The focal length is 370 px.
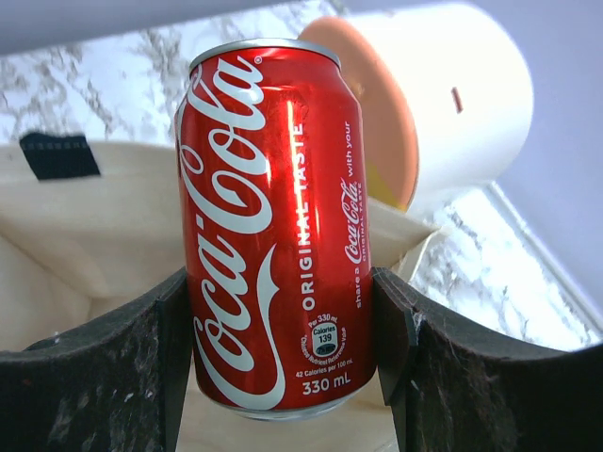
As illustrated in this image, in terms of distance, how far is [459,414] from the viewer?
67 mm

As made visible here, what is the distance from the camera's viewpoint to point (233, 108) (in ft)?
0.333

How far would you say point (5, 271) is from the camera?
254 millimetres

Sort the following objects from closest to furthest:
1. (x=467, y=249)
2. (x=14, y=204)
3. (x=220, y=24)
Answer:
(x=14, y=204) → (x=467, y=249) → (x=220, y=24)

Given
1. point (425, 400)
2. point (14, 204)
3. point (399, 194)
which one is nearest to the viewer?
point (425, 400)

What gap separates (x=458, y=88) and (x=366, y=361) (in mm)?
290

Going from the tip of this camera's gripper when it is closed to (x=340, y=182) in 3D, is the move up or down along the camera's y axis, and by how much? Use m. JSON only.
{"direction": "up", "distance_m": 0.031}

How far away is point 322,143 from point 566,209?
1.895ft

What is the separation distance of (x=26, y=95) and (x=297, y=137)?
58.9cm

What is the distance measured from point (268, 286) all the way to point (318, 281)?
14 millimetres

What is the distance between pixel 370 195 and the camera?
1.225 ft

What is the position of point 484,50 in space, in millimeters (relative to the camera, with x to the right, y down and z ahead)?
(172, -168, 348)

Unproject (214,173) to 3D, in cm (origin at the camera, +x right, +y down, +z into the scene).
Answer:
(-2.5, -1.5, 10.4)

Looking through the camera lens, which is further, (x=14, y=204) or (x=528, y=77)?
(x=528, y=77)

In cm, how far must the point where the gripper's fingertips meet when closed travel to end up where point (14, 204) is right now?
20.7

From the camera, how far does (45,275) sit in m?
0.324

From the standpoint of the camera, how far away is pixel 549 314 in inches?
20.85

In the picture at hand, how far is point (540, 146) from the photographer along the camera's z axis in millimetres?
538

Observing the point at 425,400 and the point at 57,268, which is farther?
the point at 57,268

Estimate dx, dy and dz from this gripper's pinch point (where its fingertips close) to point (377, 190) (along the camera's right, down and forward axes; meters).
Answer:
(0.079, -0.054, 0.212)

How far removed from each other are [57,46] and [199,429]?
1.945 feet

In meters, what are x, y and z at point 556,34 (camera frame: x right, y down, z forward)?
(0.324, -0.248, 0.470)

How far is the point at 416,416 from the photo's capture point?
0.088 m

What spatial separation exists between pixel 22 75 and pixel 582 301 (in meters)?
0.888

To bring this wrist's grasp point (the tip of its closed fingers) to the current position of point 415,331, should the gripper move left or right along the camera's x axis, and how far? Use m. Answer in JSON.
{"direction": "right", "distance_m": 0.034}

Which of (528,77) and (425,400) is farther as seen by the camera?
(528,77)

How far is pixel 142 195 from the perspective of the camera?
0.264m
